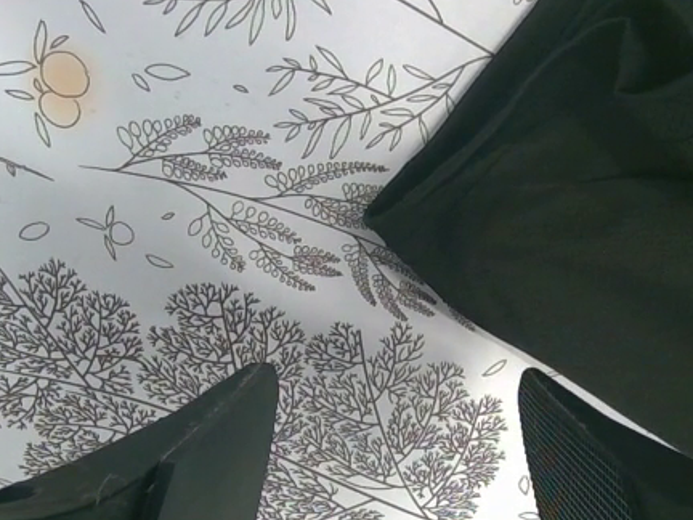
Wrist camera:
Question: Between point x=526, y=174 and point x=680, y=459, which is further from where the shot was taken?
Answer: point x=526, y=174

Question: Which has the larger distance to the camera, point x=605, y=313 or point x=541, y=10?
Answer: point x=605, y=313

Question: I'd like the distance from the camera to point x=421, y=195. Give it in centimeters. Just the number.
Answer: 15.3

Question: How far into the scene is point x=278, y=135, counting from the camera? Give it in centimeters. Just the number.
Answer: 15.0

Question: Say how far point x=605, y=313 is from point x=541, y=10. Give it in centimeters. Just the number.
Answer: 7.9

